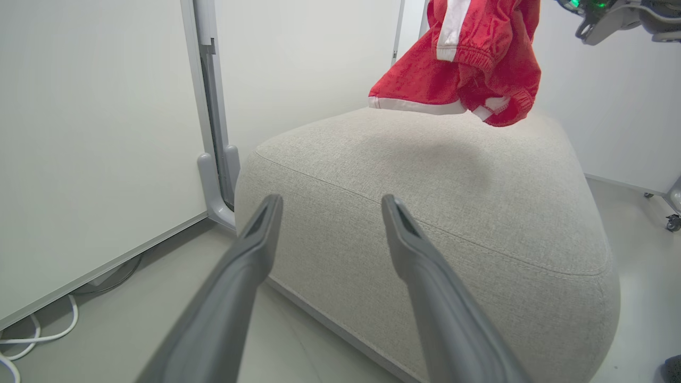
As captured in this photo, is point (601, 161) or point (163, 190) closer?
point (163, 190)

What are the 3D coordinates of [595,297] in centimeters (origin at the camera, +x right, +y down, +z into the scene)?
(23.5, 10.4, 22.5)

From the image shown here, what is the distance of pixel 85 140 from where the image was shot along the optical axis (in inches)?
17.00

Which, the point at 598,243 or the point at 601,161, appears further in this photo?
the point at 601,161

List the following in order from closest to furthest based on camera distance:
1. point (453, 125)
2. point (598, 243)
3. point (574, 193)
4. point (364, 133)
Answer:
point (598, 243) < point (574, 193) < point (364, 133) < point (453, 125)

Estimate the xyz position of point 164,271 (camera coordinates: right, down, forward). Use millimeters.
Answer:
(-421, 209, 610)

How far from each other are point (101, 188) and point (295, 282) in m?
0.413

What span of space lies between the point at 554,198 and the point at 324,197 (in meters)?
0.284

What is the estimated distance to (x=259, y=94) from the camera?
730 millimetres

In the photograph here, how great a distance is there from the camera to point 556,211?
0.287m

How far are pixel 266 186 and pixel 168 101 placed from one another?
327mm

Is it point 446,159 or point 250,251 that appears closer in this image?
point 250,251

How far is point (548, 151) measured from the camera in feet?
1.484

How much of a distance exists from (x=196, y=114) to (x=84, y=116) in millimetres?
206

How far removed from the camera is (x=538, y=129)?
0.577 metres

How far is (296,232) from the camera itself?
15.06 inches

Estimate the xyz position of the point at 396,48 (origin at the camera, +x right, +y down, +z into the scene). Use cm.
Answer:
(29.7, -71.2, 133.1)

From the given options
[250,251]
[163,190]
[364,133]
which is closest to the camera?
[250,251]

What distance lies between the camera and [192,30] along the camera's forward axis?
529 millimetres

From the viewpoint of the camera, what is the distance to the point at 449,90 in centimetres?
32.4

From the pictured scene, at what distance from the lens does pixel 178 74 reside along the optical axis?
532 mm

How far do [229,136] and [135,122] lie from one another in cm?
22.4

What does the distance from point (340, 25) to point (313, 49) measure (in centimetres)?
17.1
